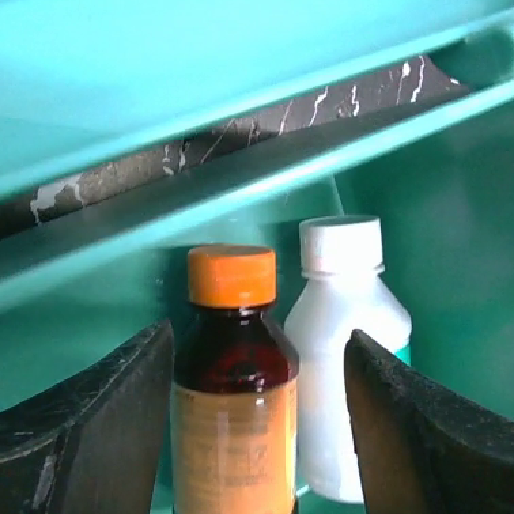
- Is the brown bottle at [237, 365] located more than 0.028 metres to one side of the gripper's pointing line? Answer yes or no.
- no
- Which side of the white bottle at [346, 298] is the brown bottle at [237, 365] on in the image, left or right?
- left
